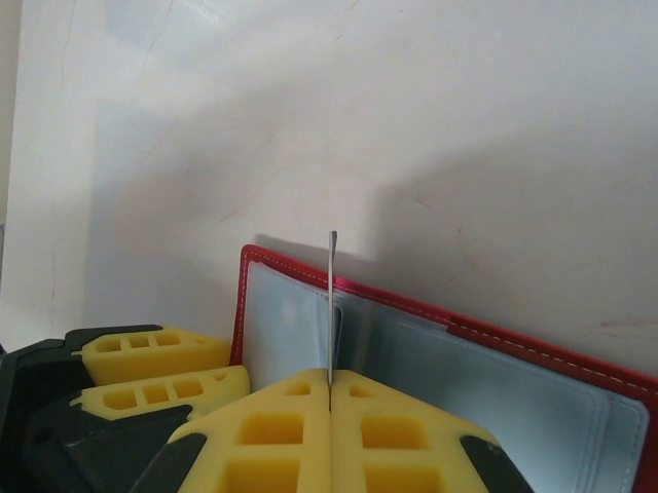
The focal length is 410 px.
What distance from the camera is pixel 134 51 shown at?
0.288m

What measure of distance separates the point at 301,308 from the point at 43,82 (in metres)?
0.456

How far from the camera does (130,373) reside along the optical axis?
0.553ft

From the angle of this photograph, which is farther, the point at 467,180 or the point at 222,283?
the point at 222,283

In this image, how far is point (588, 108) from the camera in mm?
105

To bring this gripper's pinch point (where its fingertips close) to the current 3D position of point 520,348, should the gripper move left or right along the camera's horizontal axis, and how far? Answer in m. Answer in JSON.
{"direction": "right", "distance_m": 0.052}

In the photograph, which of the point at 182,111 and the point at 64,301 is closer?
the point at 182,111

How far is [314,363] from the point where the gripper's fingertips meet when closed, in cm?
5.8

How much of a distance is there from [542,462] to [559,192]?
0.236 ft

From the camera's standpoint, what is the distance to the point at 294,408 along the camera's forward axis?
0.238 feet

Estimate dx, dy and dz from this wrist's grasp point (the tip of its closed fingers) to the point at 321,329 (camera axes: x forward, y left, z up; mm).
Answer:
(54, 3, 3)

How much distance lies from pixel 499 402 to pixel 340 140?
0.107m

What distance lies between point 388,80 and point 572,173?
0.234 ft

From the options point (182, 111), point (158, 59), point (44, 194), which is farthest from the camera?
point (44, 194)

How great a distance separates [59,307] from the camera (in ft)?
1.175

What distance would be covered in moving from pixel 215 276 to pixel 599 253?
16.6cm

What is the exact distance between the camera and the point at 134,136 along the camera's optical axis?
27.9 centimetres

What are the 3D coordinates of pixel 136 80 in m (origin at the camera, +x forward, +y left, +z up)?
(0.283, 0.135, 0.117)

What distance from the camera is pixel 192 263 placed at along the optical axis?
22.2cm

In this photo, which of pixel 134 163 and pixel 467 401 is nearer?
pixel 467 401

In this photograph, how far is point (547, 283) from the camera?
10.9 cm

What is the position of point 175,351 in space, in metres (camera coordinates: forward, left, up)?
(0.177, 0.067, -0.046)

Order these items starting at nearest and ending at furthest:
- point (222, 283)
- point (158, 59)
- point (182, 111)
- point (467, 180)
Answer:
point (467, 180) < point (222, 283) < point (182, 111) < point (158, 59)

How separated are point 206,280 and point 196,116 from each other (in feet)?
0.307

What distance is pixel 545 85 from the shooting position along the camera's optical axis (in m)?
0.112

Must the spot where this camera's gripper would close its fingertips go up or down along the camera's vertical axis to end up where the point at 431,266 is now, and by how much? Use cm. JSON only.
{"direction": "up", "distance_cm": 2.7}

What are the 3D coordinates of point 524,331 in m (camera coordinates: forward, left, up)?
(0.112, -0.055, -0.024)
